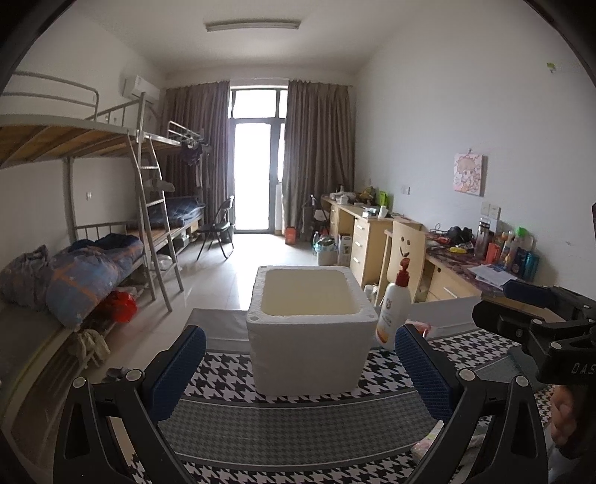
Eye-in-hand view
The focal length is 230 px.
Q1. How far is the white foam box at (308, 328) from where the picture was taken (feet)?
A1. 0.9

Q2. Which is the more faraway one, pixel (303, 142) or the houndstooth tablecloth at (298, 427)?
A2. pixel (303, 142)

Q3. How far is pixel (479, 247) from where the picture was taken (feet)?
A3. 3.5

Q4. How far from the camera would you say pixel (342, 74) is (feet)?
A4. 9.8

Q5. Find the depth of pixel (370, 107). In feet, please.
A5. 8.9

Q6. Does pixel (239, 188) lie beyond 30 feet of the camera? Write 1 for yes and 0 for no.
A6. 0

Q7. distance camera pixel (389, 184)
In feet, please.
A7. 8.2

